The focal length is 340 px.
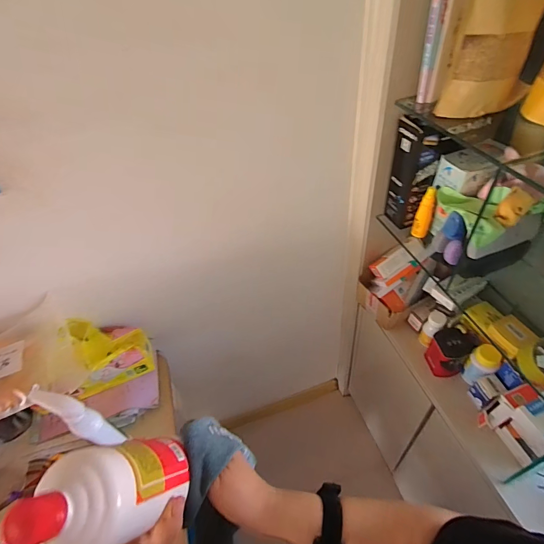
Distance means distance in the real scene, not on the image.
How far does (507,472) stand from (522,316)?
0.321 metres

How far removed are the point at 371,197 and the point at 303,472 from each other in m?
1.572

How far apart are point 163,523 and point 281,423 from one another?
1.648m

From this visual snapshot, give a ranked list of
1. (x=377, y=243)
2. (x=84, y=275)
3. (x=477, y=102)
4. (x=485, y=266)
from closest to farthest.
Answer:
(x=477, y=102)
(x=485, y=266)
(x=84, y=275)
(x=377, y=243)

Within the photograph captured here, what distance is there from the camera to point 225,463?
0.364m

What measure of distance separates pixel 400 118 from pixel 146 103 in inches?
21.21

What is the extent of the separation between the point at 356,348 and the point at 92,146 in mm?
985

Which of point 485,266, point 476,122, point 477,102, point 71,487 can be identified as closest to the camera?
point 71,487

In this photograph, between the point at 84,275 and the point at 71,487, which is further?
the point at 84,275

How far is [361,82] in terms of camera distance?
0.647 meters

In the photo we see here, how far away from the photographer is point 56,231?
2.302 ft

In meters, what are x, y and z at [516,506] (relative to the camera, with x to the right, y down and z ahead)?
(0.458, 0.437, 0.621)

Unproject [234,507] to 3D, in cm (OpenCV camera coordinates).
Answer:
(-3.7, 24.3, 35.3)

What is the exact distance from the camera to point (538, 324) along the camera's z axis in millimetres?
705

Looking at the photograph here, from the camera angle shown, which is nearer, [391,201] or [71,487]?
[71,487]

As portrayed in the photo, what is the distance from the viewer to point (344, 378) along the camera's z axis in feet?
4.605

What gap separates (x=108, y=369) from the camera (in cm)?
78.3

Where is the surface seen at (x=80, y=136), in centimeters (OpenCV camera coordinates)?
(-36.5, -26.1, 65.3)

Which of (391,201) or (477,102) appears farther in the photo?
(391,201)

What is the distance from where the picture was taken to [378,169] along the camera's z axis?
724 millimetres

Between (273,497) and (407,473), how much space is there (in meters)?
0.901

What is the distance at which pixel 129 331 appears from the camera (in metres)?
0.866

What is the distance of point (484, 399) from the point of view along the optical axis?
2.312ft
